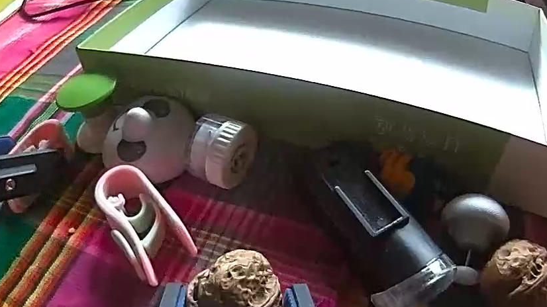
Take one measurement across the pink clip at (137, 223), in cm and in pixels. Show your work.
Physical span ≈ 2.3 cm
Edges: (114, 239), (168, 203)
Span in the image = √((168 - 114)² + (239 - 203)²) = 65 px
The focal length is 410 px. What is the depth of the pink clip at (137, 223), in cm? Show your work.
Depth = focal length · physical span / span in the image = 410 · 2.3 / 65 = 14.5 cm
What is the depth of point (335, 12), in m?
0.255
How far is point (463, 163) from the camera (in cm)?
13.7
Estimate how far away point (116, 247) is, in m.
0.155
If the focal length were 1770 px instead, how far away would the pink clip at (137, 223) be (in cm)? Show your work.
Depth = focal length · physical span / span in the image = 1770 · 2.3 / 65 = 62.6 cm
